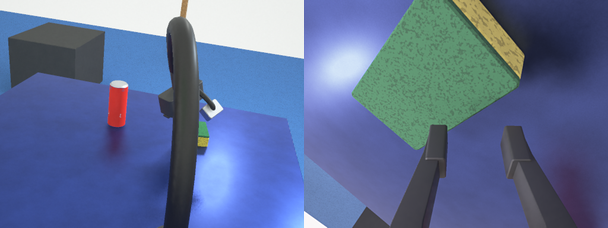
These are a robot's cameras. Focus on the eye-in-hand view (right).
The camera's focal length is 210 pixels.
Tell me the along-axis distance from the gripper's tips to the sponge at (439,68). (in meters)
0.016 meters

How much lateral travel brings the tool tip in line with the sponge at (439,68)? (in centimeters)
left by 1.9 centimeters

